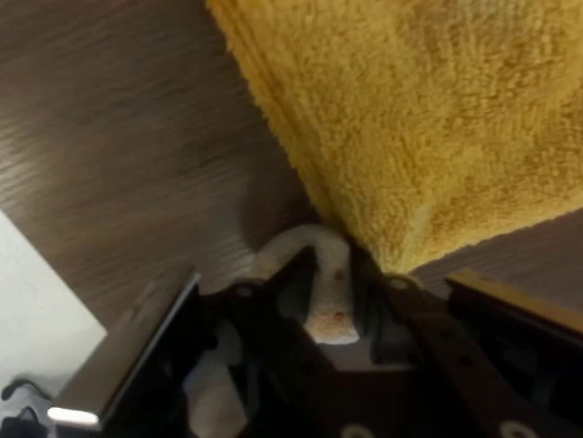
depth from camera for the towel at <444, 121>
16.1 centimetres
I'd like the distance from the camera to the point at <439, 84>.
15.3 centimetres
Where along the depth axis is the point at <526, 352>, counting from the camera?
11.9 centimetres
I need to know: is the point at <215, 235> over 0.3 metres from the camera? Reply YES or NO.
NO
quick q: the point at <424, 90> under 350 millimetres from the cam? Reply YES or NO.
YES
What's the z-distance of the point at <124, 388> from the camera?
8.6 centimetres
